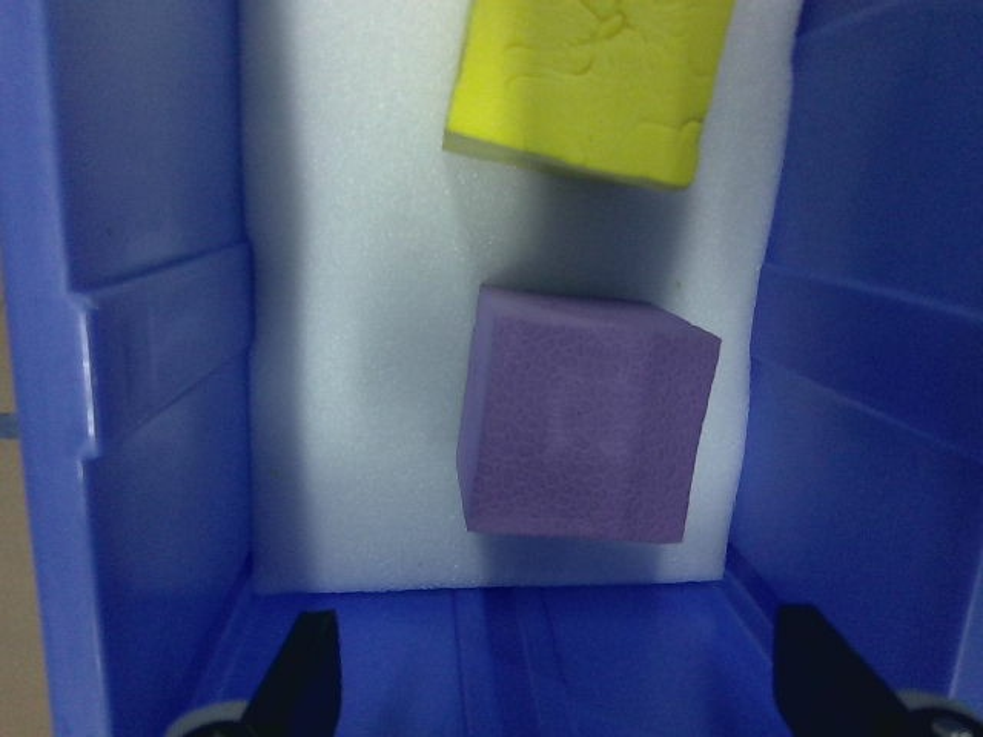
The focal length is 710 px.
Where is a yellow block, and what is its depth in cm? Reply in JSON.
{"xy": [595, 88], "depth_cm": 16.8}
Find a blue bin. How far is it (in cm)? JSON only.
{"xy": [857, 515], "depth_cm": 19.3}
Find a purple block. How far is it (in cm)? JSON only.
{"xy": [589, 392], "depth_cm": 18.3}
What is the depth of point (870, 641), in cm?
18.7
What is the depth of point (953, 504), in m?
0.160
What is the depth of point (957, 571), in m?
0.159
